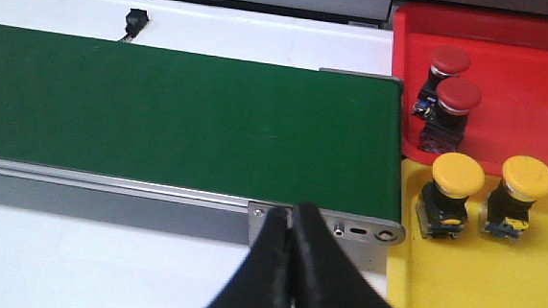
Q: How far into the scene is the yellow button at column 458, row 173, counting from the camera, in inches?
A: Looks like 13.9in.
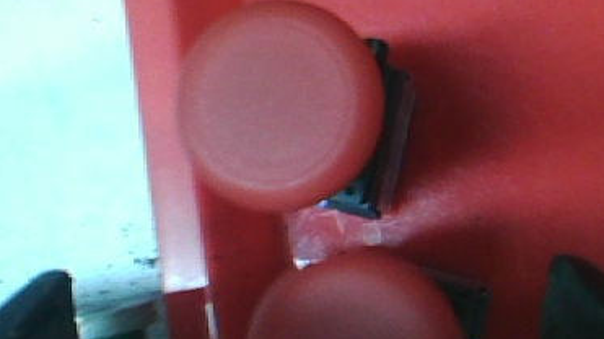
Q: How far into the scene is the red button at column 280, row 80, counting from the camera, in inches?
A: Looks like 5.6in.
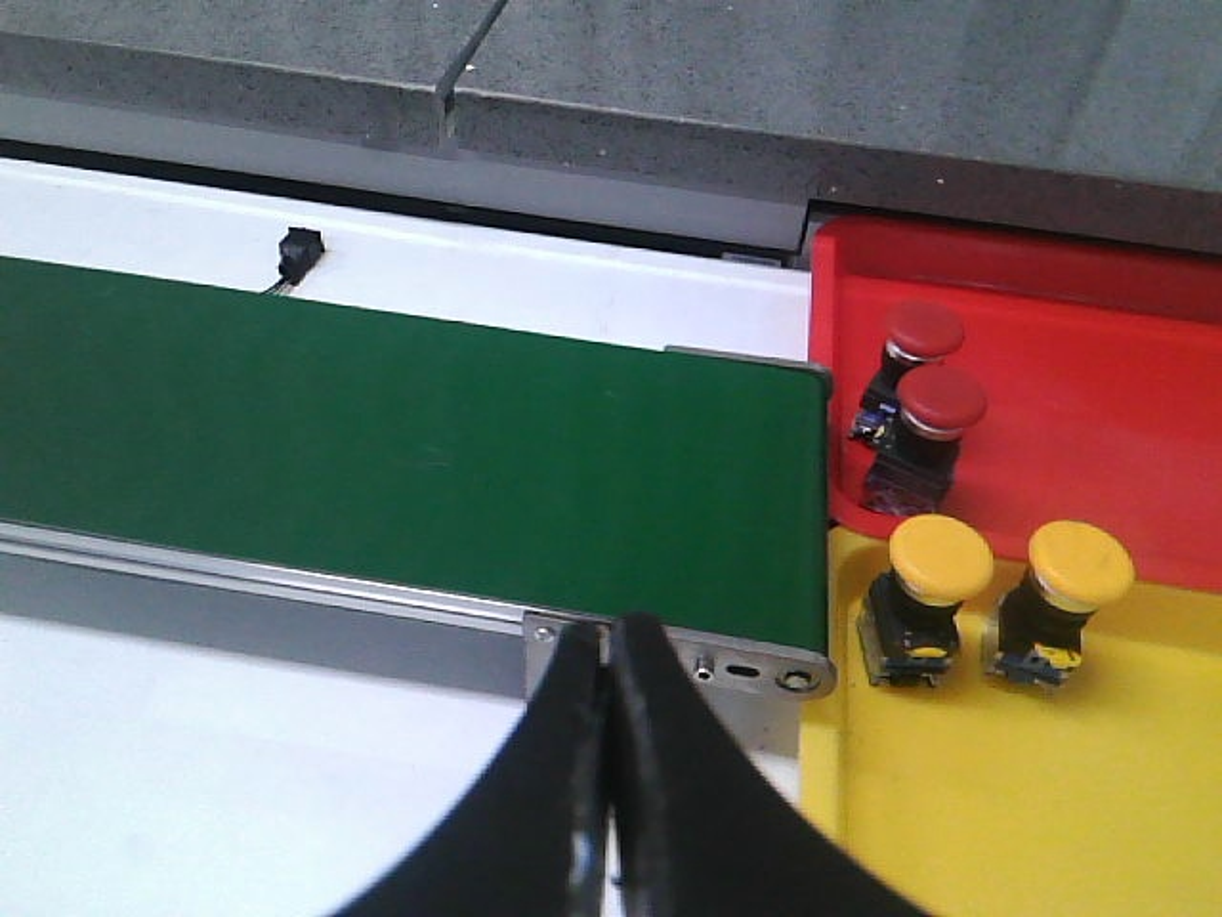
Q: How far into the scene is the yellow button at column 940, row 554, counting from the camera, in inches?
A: Looks like 13.9in.
